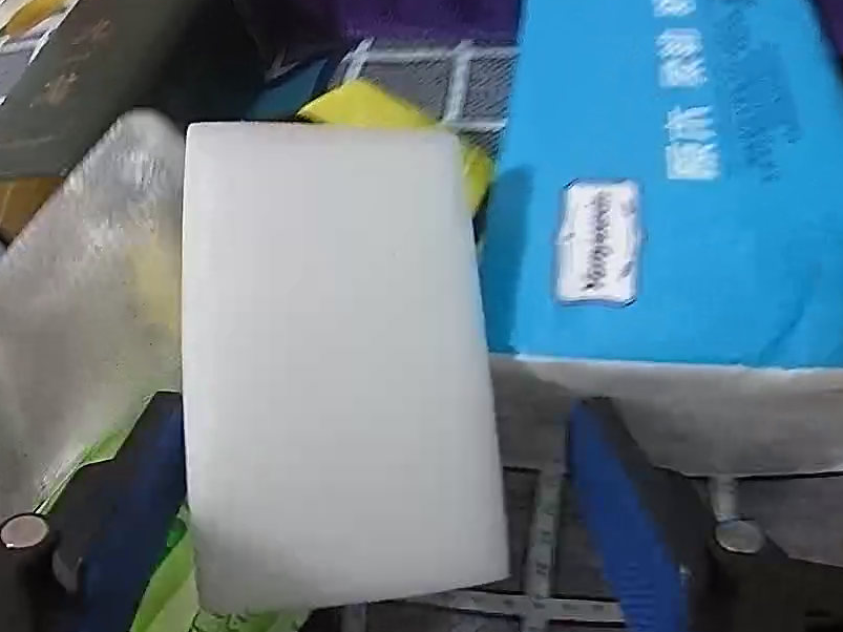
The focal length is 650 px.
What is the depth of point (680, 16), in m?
0.15
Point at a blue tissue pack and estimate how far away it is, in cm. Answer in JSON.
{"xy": [686, 254], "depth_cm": 10.9}
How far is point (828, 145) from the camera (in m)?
0.11
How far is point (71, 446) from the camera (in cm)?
14.1
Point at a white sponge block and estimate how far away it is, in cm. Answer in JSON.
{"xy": [336, 367], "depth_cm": 10.0}
